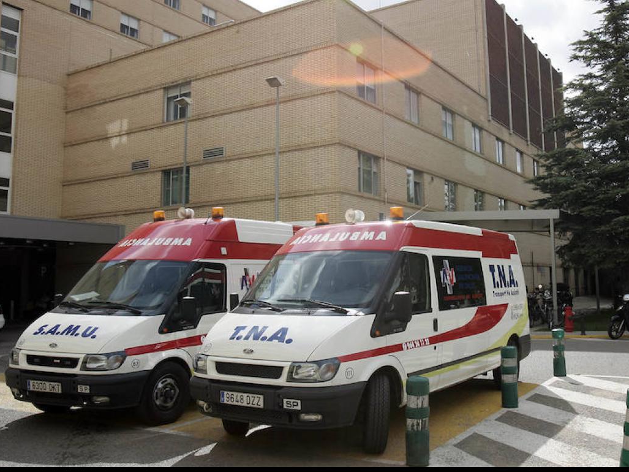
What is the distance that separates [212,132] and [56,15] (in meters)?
11.4

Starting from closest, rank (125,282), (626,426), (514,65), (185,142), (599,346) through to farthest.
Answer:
(626,426) < (125,282) < (599,346) < (185,142) < (514,65)

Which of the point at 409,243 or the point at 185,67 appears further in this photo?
the point at 185,67

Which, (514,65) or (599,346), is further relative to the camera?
(514,65)

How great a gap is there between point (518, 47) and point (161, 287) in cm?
3626

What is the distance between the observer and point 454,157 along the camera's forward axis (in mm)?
26870

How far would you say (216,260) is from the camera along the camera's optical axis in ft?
25.7

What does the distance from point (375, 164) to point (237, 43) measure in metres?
7.21

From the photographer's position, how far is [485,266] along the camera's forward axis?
8164mm

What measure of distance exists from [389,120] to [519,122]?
17.4 metres

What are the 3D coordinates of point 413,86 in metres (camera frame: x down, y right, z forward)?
(-6.37, 4.24, 23.76)

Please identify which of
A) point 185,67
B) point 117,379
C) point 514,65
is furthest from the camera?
point 514,65

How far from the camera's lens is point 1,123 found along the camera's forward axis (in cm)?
2474

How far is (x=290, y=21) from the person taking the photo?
2058 centimetres

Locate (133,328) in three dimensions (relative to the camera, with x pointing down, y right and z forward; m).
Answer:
(1.08, -2.12, 6.55)

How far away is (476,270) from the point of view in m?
7.82

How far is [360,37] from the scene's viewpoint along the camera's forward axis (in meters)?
20.8

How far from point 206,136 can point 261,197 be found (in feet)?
12.7

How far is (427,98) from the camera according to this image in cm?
2478

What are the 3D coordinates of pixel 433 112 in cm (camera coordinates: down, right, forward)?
(-561, 540, 2529)

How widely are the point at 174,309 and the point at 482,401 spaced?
4.45m

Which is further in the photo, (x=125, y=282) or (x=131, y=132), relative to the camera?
(x=131, y=132)

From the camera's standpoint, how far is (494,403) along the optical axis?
7688 millimetres
